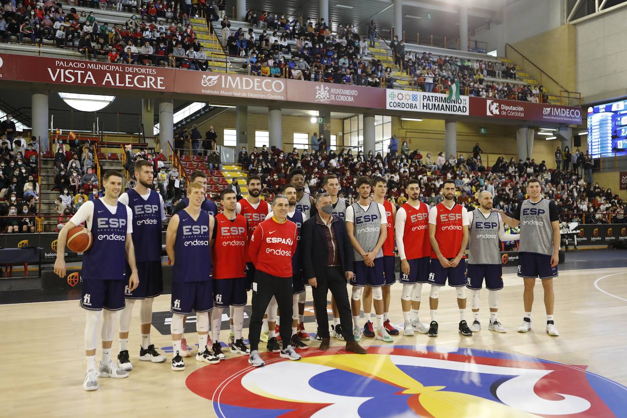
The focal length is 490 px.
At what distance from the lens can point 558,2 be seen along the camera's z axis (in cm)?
3269

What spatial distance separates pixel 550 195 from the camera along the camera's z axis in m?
24.8

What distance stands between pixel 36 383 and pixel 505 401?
452cm

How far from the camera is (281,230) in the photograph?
5.60m

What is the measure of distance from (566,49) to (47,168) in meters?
31.0

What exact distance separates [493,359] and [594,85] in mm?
30773

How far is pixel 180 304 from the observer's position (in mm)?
5406

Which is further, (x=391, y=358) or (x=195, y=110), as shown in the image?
(x=195, y=110)

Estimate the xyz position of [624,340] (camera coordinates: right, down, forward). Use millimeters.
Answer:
(4080, 1721, 6484)

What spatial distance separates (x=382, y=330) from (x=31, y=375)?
408cm

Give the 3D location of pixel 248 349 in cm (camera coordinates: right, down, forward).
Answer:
(-80, 172, 602)

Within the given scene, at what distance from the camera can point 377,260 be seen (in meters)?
6.45

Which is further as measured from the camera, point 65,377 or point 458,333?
point 458,333

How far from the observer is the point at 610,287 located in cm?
1102

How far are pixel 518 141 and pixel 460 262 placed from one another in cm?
2644

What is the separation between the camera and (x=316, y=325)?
298 inches

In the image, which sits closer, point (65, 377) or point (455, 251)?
point (65, 377)

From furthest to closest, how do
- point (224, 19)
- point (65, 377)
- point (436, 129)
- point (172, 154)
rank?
point (436, 129) → point (224, 19) → point (172, 154) → point (65, 377)

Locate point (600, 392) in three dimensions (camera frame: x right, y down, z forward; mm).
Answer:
(2681, 1714, 4613)

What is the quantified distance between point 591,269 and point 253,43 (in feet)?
56.5

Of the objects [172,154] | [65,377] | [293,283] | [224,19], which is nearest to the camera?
[65,377]

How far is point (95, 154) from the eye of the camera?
58.0ft

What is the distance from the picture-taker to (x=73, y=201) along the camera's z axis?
15266 millimetres
